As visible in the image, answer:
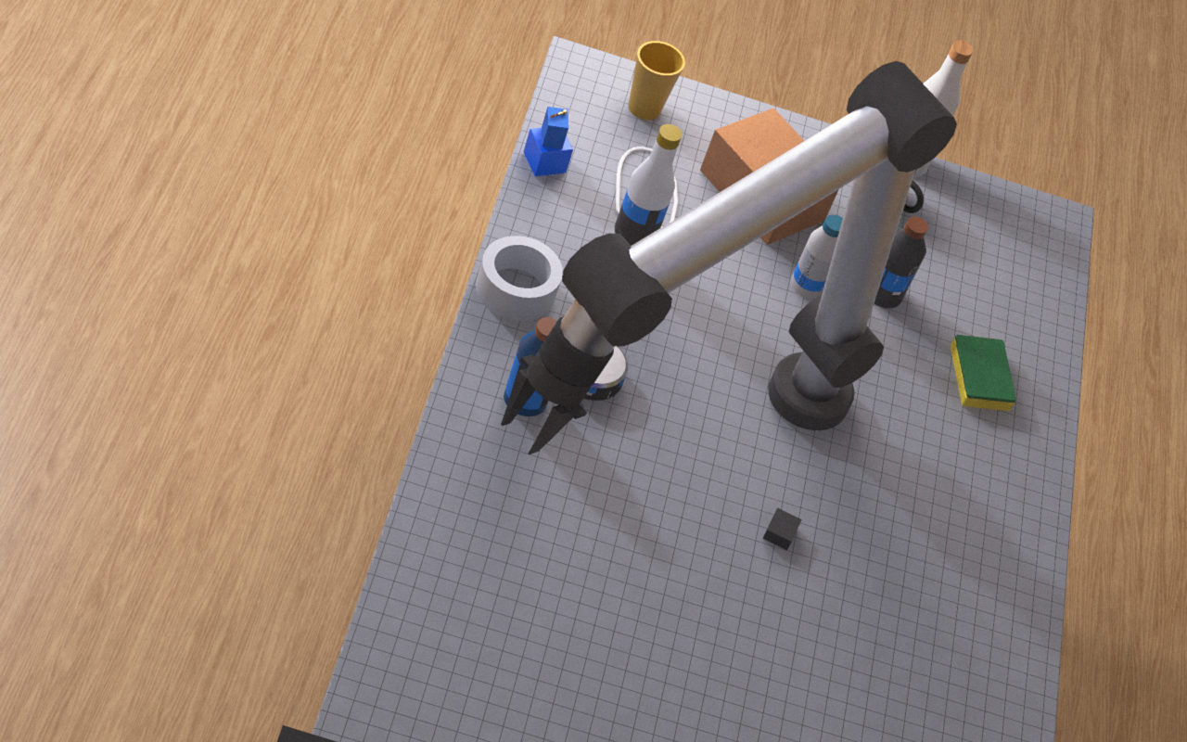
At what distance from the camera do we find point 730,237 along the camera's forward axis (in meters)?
2.32

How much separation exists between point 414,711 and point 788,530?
21.42 inches

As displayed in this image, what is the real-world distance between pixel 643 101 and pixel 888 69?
29.87 inches

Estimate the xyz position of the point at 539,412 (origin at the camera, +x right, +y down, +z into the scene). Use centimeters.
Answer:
(-6.9, 5.2, 272.2)

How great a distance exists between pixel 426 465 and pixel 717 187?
0.68 m

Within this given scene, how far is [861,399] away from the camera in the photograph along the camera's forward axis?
2.87 meters

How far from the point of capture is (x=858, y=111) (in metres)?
2.37

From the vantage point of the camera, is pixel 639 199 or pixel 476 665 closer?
pixel 476 665

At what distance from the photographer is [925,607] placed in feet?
8.76

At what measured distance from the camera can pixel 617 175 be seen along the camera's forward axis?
3.02 meters

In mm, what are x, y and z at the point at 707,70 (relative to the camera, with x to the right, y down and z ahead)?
(222, -586, 4201)

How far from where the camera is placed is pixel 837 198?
10.173ft

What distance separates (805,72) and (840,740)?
202.7 centimetres

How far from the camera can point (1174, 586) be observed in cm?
364.0

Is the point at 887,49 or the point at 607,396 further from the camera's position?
the point at 887,49

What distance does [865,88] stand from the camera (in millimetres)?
2370

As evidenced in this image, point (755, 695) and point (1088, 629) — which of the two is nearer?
point (755, 695)
